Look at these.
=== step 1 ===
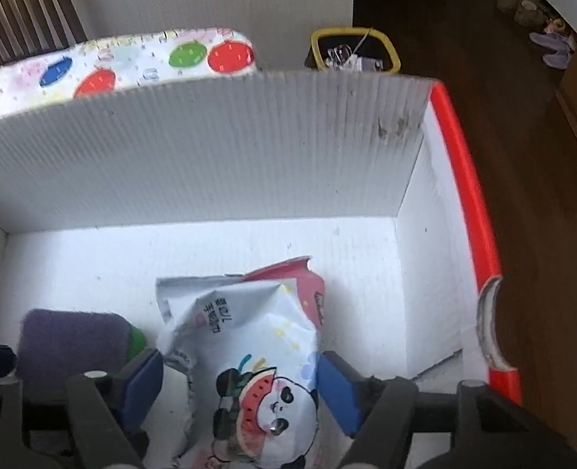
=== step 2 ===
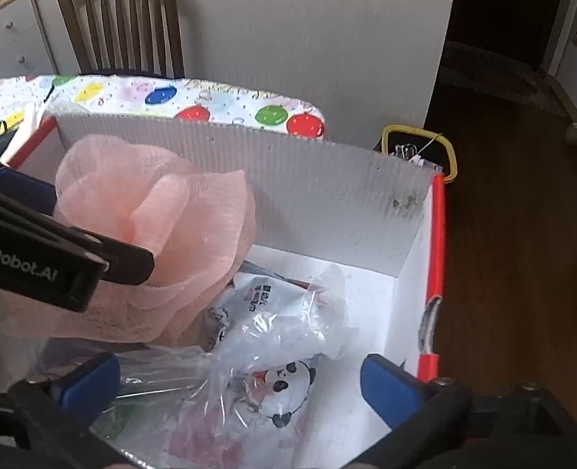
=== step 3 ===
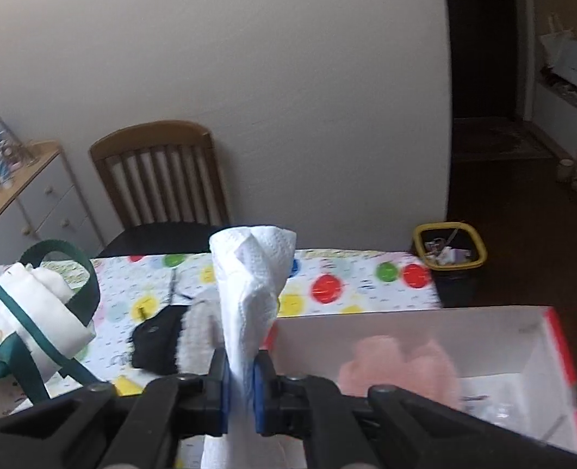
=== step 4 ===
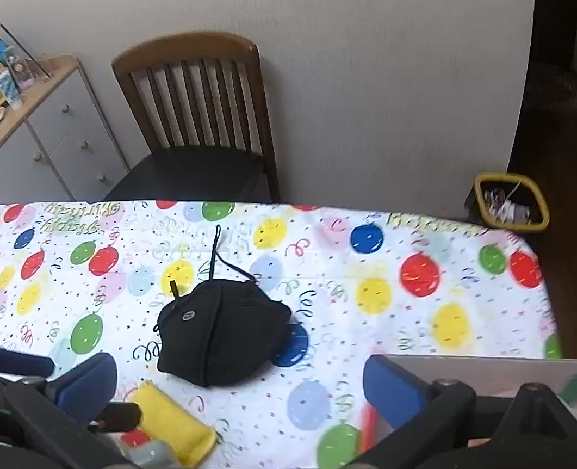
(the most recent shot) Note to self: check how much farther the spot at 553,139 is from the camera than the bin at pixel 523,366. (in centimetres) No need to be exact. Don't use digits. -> One hundred fifty-one centimetres.
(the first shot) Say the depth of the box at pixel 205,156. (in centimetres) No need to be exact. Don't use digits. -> Twenty centimetres.
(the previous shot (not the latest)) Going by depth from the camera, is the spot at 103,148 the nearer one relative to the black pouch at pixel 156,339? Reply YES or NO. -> NO.
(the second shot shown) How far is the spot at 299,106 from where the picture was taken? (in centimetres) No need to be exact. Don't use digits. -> Forty-five centimetres.
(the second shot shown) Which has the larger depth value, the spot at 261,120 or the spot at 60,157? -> The spot at 261,120.
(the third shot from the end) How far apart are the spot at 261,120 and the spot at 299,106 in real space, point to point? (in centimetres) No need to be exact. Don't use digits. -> Five centimetres.
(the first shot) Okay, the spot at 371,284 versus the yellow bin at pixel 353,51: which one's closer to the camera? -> The spot at 371,284.
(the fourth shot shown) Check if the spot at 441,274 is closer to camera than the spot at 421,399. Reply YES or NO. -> NO.
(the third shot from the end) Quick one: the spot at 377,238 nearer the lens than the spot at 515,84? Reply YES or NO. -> YES.
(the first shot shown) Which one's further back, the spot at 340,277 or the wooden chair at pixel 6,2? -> The wooden chair at pixel 6,2.
